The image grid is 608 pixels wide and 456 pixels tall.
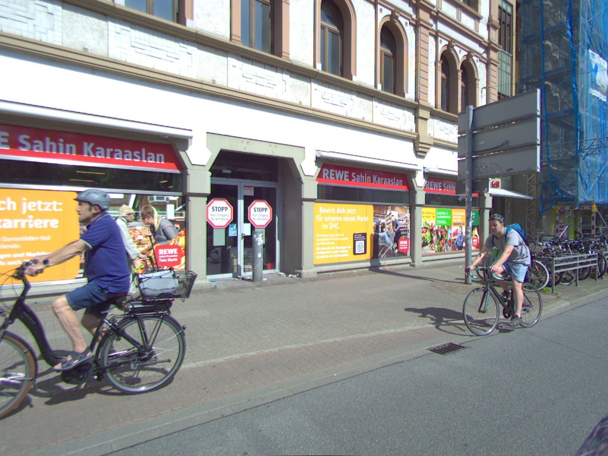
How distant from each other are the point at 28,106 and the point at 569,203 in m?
20.7

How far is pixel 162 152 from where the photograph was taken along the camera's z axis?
7.78 metres

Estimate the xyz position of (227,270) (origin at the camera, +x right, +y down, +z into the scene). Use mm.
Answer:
(-2090, 1134, 10470)

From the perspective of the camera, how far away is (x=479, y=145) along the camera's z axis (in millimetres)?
9134

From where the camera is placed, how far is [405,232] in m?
12.4

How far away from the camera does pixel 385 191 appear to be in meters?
13.8

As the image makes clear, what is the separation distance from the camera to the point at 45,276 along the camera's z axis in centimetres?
315

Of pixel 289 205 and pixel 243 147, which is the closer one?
pixel 243 147

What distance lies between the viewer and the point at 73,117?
254 inches

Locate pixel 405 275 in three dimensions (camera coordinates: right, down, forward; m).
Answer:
(2.79, 1.26, 10.27)

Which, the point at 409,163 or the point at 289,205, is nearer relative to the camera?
the point at 289,205

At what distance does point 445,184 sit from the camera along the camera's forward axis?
13770 mm

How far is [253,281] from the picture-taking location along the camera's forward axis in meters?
8.87

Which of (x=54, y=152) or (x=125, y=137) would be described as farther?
(x=125, y=137)

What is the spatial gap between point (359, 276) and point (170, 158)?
5.46 metres

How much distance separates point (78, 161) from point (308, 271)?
215 inches

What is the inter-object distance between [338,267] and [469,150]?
4.49 meters

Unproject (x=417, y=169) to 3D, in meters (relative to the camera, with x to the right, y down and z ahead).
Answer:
(3.75, -1.86, 12.25)

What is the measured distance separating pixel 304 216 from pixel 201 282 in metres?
3.04

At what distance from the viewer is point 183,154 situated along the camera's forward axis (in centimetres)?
783

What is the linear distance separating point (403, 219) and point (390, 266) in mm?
1593

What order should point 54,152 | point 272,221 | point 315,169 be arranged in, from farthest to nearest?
point 272,221 > point 315,169 > point 54,152

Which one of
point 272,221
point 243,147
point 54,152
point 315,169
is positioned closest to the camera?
point 54,152
